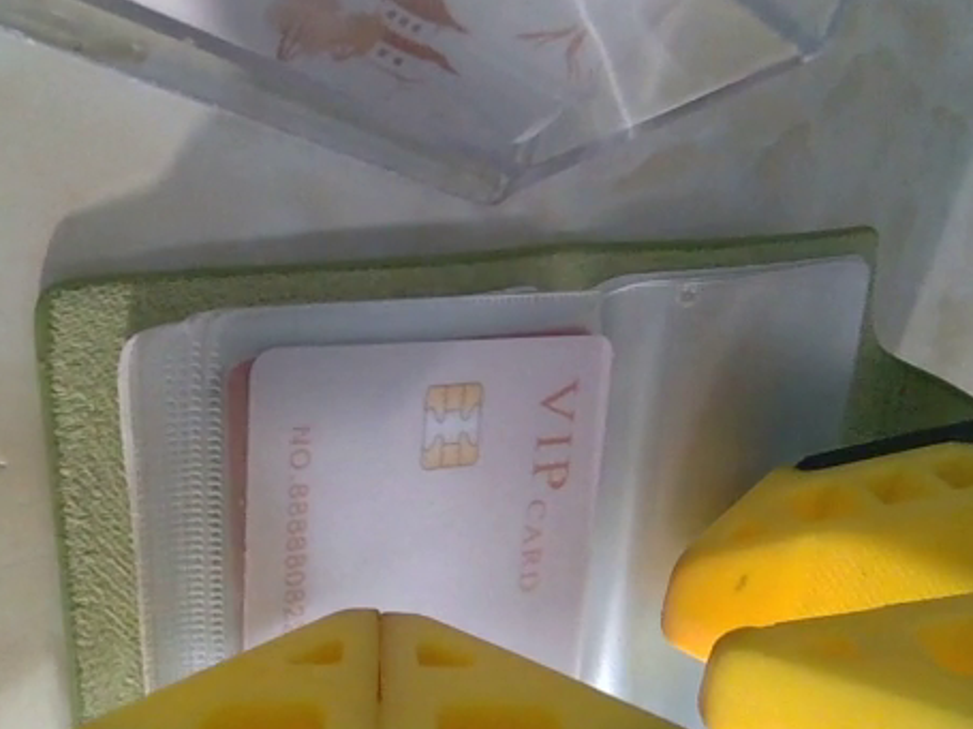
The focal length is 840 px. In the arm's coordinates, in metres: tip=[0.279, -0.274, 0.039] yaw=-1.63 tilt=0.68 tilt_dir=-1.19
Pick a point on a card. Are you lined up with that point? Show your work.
Card: pixel (430, 503)
Spot straight below the gripper: (288, 588)
Error right in the image ~ 0.022 m
Error up in the image ~ 0.008 m
Image right, in the arm's axes = (cos(yaw), sin(yaw)) = (cos(-1.63), sin(-1.63)) = (-0.059, -0.998)
Image up, in the arm's axes = (-sin(yaw), cos(yaw)) = (0.998, -0.059)
Move = error right * image right + error up * image up = 0.022 * (-0.059, -0.998) + 0.008 * (0.998, -0.059) = (0.007, -0.022) m
New position = tip + move = (0.279, -0.274) + (0.007, -0.022) = (0.286, -0.296) m
Distance to move = sqrt(0.007**2 + (-0.022)**2) = 0.023 m
Lined up (within 0.02 m)? 0.023 >= 0.02, so no
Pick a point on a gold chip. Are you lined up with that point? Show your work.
Gold chip: pixel (452, 424)
Spot straight below the gripper: (288, 588)
Error right in the image ~ 0.025 m
Error up in the image ~ 0.019 m
Image right, in the arm's axes = (cos(yaw), sin(yaw)) = (cos(-1.63), sin(-1.63)) = (-0.059, -0.998)
Image up, in the arm's axes = (-sin(yaw), cos(yaw)) = (0.998, -0.059)
Move = error right * image right + error up * image up = 0.025 * (-0.059, -0.998) + 0.019 * (0.998, -0.059) = (0.017, -0.026) m
New position = tip + move = (0.279, -0.274) + (0.017, -0.026) = (0.296, -0.300) m
Distance to move = sqrt(0.017**2 + (-0.026)**2) = 0.031 m
Lined up (within 0.02 m)? 0.031 >= 0.02, so no
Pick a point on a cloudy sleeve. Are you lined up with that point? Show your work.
Cloudy sleeve: pixel (740, 388)
Spot straight below the gripper: (288, 588)
Error right in the image ~ 0.106 m
Error up in the image ~ 0.012 m
Image right, in the arm's axes = (cos(yaw), sin(yaw)) = (cos(-1.63), sin(-1.63)) = (-0.059, -0.998)
Image up, in the arm's axes = (-sin(yaw), cos(yaw)) = (0.998, -0.059)
Move = error right * image right + error up * image up = 0.106 * (-0.059, -0.998) + 0.012 * (0.998, -0.059) = (0.006, -0.106) m
New position = tip + move = (0.279, -0.274) + (0.006, -0.106) = (0.285, -0.380) m
Distance to move = sqrt(0.006**2 + (-0.106)**2) = 0.106 m
Lined up (within 0.02 m)? 0.106 >= 0.02, so no
